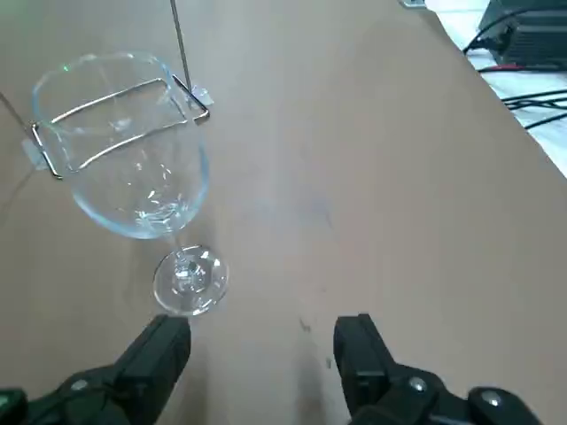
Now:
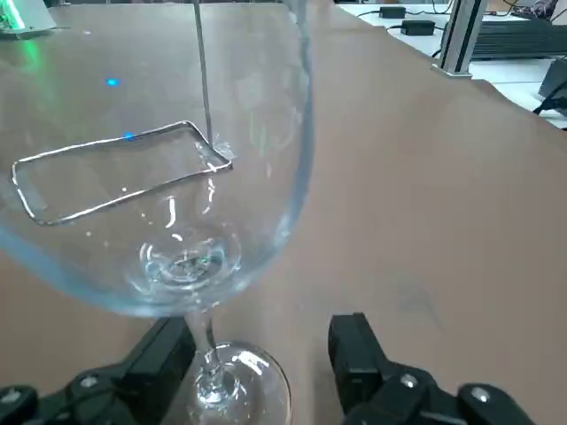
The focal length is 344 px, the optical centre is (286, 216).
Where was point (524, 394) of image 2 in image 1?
[364, 260]
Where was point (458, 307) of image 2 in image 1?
[344, 215]
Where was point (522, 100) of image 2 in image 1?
[459, 36]
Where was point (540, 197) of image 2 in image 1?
[430, 136]
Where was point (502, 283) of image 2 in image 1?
[377, 200]
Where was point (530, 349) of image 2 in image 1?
[377, 238]
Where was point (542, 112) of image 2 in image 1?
[470, 50]
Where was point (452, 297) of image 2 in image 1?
[342, 209]
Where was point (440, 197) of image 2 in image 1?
[357, 137]
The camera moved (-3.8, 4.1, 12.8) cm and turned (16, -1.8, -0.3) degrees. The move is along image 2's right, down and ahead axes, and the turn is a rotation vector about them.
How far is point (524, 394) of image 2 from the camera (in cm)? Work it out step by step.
Same point in image 1: (364, 260)
Lens distortion: small
With the camera's turn undone = (364, 260) rotated by (-16, 1.8, 0.3) degrees = (382, 365)
Disparity in x = 382 - 524 = -142 px
Pixels from centre = 382 - 286 = 96 px
Depth = (focal length * move right - pixels from centre * move ahead) / disparity = (344 * (-3.8) - 96 * 12.8) / (-142) = (-1307.2 - 1228.8) / (-142) = -2536 / (-142) = 17.9 cm
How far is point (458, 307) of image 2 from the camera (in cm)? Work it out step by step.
Same point in image 1: (344, 215)
Lens distortion: small
With the camera's turn undone = (344, 215) rotated by (-16, 1.8, 0.3) degrees = (358, 314)
Disparity in x = 358 - 458 = -100 px
Pixels from centre = 358 - 286 = 72 px
Depth = (focal length * move right - pixels from centre * move ahead) / disparity = (344 * (-3.8) - 72 * 12.8) / (-100) = (-1307.2 - 921.6) / (-100) = -2228.8 / (-100) = 22.3 cm
